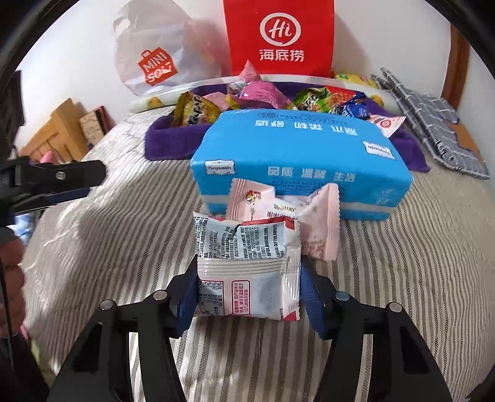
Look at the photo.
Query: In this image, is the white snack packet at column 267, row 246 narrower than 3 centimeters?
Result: no
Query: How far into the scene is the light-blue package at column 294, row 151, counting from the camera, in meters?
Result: 0.111
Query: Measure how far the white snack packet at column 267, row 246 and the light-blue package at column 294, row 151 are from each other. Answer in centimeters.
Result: 5.9
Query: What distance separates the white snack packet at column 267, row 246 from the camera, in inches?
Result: 3.9
